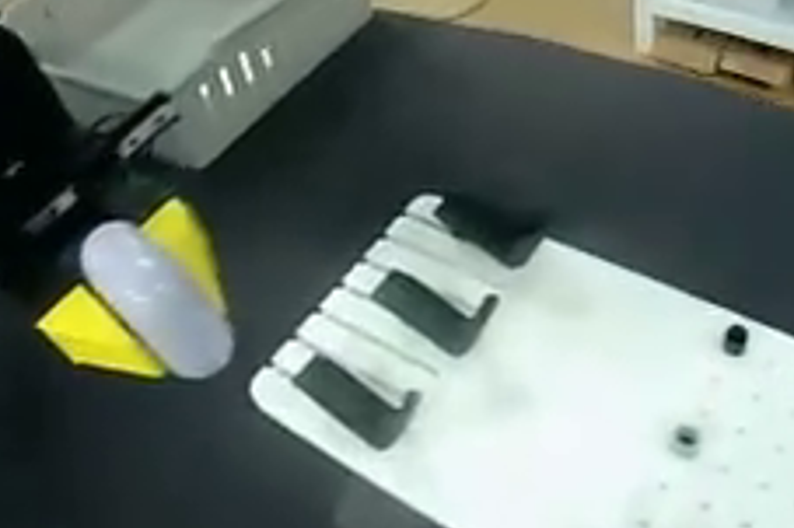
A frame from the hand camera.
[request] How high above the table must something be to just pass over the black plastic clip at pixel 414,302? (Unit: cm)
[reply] 3.4
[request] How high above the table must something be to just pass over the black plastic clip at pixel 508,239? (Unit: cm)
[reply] 3.4
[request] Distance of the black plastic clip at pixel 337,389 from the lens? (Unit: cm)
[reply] 33.3
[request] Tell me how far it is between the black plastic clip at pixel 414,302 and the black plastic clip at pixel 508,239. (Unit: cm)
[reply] 5.7
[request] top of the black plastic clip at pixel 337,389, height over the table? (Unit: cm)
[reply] 3.1
